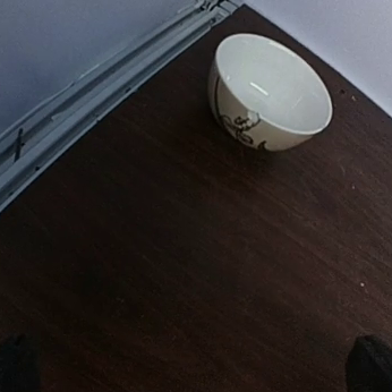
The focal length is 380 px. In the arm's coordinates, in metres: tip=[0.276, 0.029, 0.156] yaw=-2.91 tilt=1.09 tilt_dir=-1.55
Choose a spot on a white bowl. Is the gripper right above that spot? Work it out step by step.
White bowl: pixel (269, 93)
Where the gripper would land: (104, 381)
Gap right in the picture: about 0.123 m
Gap up in the picture: about 0.262 m
Picture right, in the arm's axes = (cos(yaw), sin(yaw)) = (cos(-2.91), sin(-2.91)) = (-0.973, -0.230)
Picture up, in the arm's axes = (-sin(yaw), cos(yaw)) = (0.230, -0.973)
Move = gap right * picture right + gap up * picture up = 0.123 * (-0.973, -0.230) + 0.262 * (0.230, -0.973) = (-0.059, -0.283) m
Target = tip + move = (0.276, 0.029) + (-0.059, -0.283) = (0.217, -0.254) m
Length of the move = sqrt((-0.059)^2 + (-0.283)^2) = 0.289 m
Lined up (within 0.02 m)? 0.289 >= 0.02, so no
